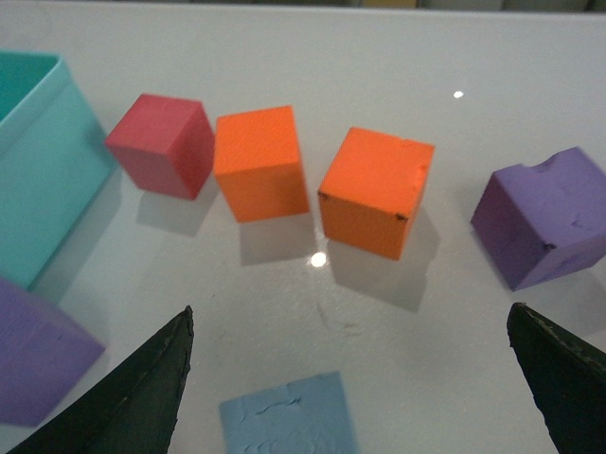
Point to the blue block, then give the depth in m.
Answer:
(289, 414), 0.175 m

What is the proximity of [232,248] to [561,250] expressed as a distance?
8.82 inches

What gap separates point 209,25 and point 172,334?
51.4cm

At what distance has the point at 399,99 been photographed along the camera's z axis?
367 mm

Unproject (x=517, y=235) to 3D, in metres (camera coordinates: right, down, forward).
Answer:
(0.131, 0.003, 0.230)

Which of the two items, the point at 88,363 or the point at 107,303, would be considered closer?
the point at 88,363

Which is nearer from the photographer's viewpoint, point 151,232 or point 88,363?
point 88,363

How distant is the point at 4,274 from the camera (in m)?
0.279

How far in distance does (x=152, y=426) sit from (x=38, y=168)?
283 mm

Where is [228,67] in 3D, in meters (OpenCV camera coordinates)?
(-0.087, -0.191, 0.435)

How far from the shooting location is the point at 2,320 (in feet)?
0.714

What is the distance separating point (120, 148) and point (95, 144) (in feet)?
0.175

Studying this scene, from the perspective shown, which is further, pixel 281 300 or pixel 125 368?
pixel 281 300

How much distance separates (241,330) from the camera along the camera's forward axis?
10.58 inches

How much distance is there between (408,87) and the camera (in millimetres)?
375

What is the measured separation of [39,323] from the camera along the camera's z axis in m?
0.219

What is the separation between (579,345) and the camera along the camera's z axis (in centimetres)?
8.0

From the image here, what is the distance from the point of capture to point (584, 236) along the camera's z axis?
20.5 cm
